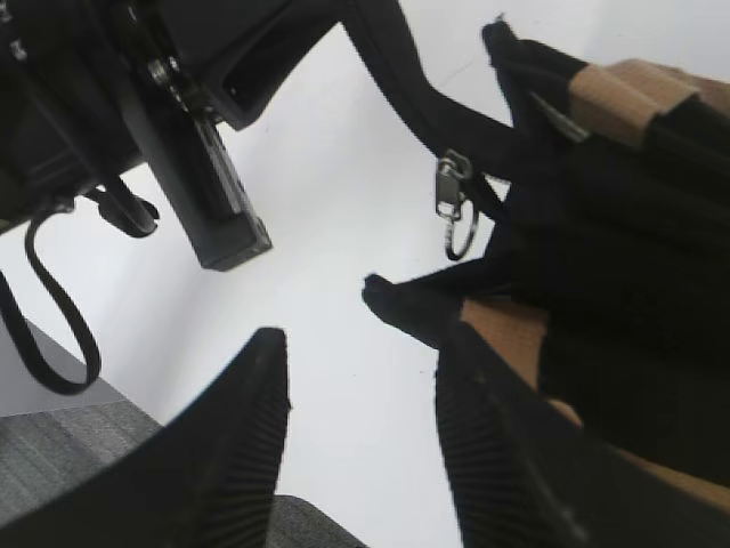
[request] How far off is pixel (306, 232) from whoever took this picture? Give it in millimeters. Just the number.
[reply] 445
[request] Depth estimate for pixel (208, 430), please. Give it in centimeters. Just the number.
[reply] 7.9
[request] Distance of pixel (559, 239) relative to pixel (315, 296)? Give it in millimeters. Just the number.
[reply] 277
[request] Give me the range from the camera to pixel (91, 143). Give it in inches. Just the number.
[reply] 7.1
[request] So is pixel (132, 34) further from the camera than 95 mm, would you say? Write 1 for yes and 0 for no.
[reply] 1
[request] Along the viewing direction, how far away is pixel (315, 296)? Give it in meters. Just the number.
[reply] 0.436
